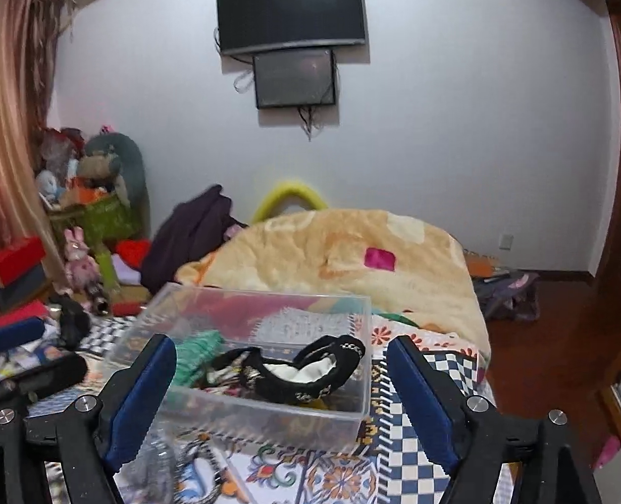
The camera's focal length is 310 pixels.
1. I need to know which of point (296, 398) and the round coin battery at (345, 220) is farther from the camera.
No round coin battery in this image.
